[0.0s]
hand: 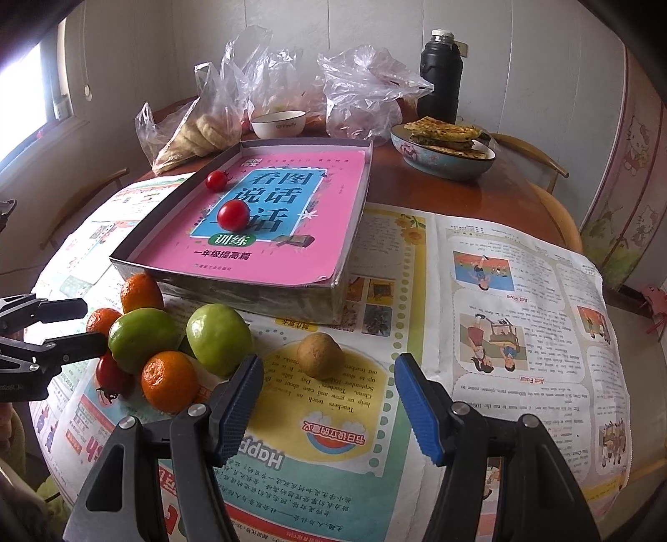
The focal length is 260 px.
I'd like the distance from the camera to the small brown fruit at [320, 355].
13.6 centimetres
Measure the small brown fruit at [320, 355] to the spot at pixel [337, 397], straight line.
3.0 centimetres
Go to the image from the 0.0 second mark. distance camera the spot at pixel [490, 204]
29.6 centimetres
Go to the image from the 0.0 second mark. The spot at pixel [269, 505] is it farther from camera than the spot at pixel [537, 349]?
no
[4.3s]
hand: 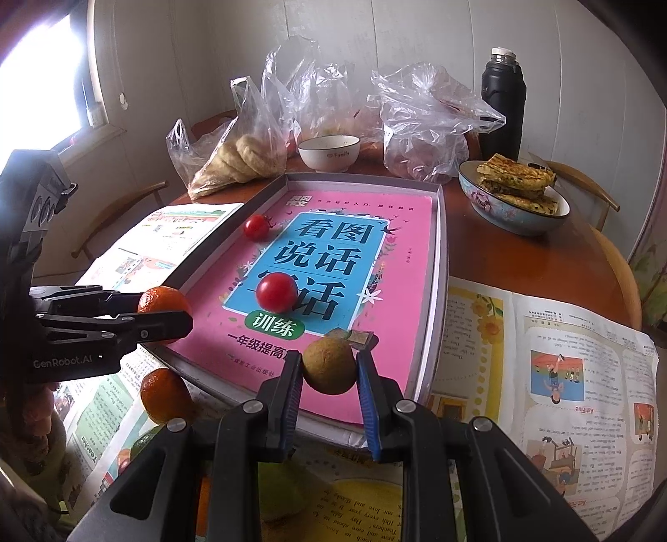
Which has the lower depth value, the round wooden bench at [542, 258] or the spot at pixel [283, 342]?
the spot at pixel [283, 342]
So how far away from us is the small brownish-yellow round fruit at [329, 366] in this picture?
10.6 centimetres
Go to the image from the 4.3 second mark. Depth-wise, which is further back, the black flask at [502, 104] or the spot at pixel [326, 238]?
the black flask at [502, 104]
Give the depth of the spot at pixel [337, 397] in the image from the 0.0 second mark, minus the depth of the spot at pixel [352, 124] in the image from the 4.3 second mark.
-29.5 centimetres
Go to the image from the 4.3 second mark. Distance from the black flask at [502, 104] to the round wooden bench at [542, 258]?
34.9 centimetres
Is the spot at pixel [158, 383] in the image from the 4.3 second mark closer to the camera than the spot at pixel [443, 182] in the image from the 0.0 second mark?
yes
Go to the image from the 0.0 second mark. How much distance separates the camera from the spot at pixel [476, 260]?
21.7 centimetres
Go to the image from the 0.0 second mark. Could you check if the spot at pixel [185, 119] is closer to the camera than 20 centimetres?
no
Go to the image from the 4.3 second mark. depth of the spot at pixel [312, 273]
22.8 centimetres
